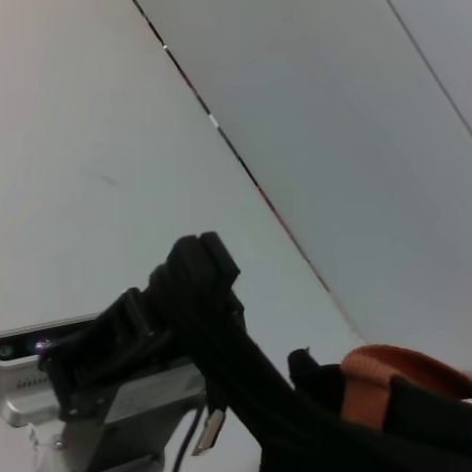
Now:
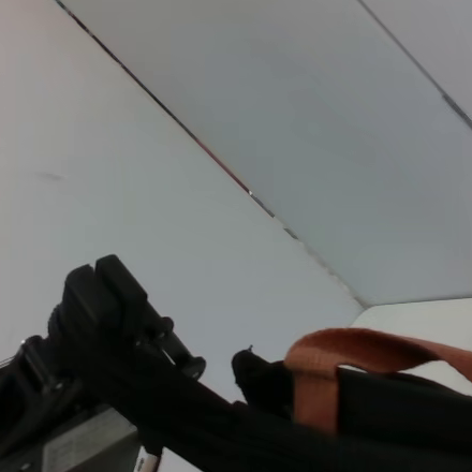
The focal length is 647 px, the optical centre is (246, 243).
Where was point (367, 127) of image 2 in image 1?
[418, 193]
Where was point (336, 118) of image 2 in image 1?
[390, 179]
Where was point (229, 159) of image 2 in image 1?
[276, 197]
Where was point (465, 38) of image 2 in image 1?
out of view
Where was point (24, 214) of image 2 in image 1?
[76, 206]
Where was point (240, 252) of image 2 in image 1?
[268, 287]
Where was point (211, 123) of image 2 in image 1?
[269, 161]
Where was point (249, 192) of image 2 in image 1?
[288, 232]
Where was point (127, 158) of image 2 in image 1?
[182, 175]
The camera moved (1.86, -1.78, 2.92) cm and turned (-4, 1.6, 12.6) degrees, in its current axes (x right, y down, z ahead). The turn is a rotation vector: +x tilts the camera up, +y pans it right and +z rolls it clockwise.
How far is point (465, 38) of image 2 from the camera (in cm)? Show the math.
Match in image 1: out of view, so can't triangulate
Depth by eye: about 45.4 cm
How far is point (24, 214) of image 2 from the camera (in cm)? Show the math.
Match in image 1: (76, 206)
Lens distortion: small
With the camera's turn undone = (76, 206) rotated by (4, -1.6, -12.6) degrees = (47, 201)
Disparity in x = 47 - 24 = 23 px
Pixels from centre = 47 - 246 = -199 px
Depth = (focal length * move right - pixels from centre * move ahead) / disparity = (647 * 1.86 - (-199) * 2.92) / 23 = (1203.42 - (-581.08)) / 23 = 1784.5 / 23 = 77.6 cm
